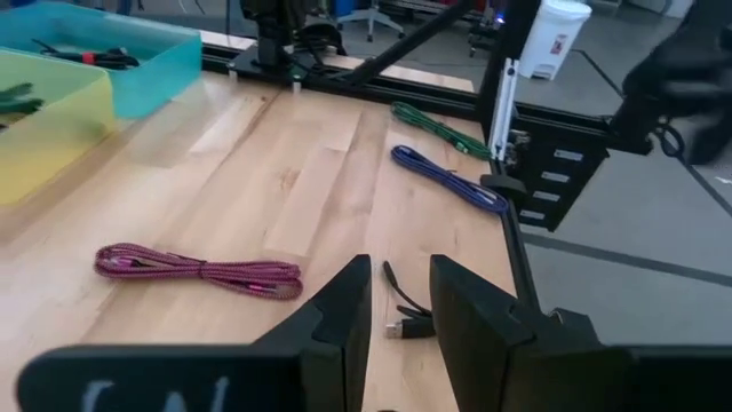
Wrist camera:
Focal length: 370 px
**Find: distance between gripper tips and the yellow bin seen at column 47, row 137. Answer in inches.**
My estimate: 16.5 inches.

